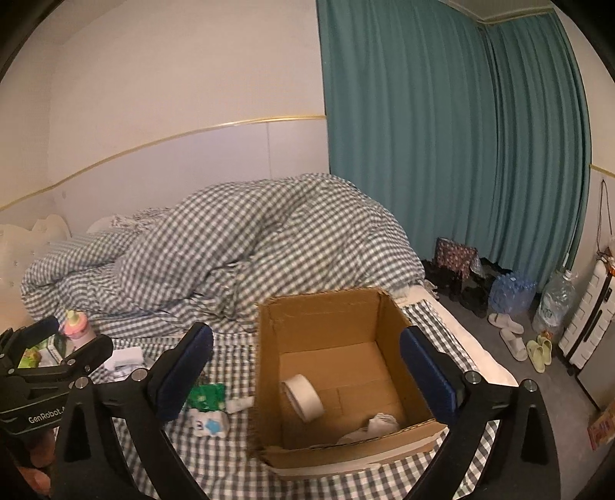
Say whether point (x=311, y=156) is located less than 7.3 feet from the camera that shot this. yes
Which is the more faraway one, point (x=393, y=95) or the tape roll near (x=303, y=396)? point (x=393, y=95)
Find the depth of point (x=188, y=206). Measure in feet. 1.6 feet
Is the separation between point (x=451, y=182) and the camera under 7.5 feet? yes
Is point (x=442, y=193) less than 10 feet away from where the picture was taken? yes
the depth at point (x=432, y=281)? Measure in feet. 5.3 feet
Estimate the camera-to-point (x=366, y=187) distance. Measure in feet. 4.7 feet
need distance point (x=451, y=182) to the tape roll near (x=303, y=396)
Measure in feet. 6.0 feet
